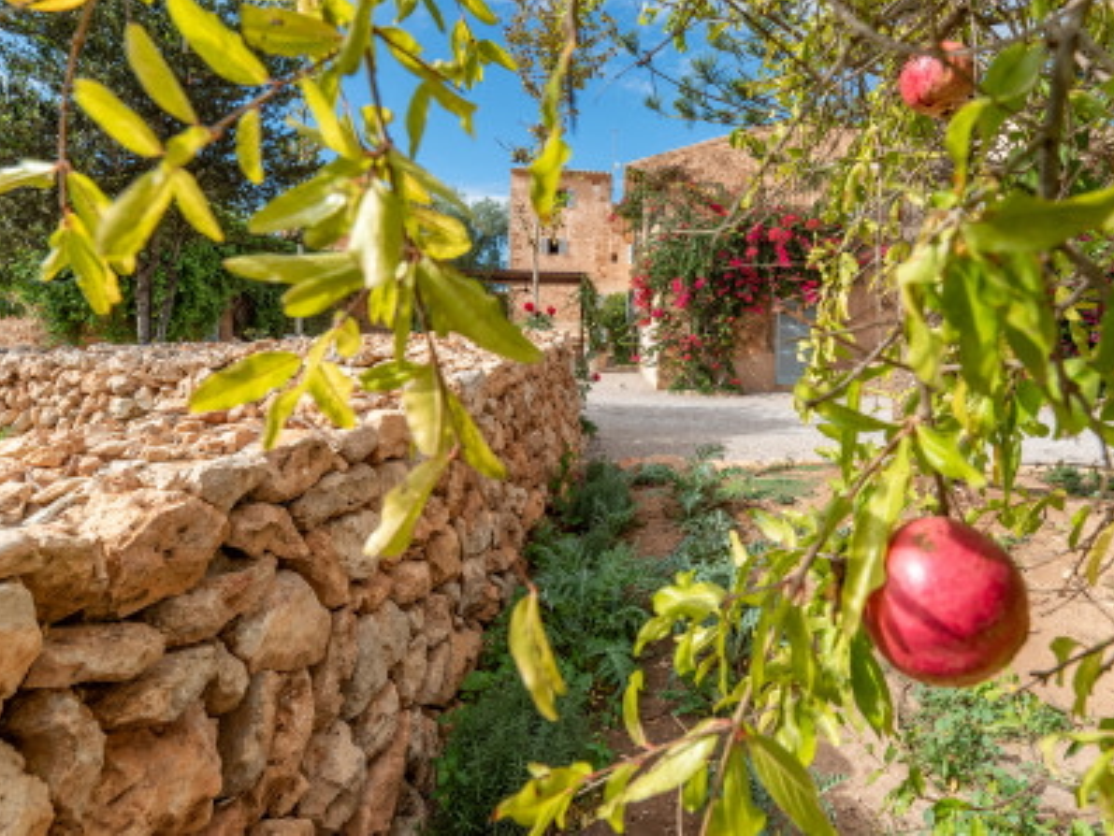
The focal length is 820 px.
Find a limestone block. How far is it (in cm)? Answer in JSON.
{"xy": [150, 545], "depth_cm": 137.0}
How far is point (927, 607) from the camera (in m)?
0.92
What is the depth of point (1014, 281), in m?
0.81
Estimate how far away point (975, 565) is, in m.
0.92
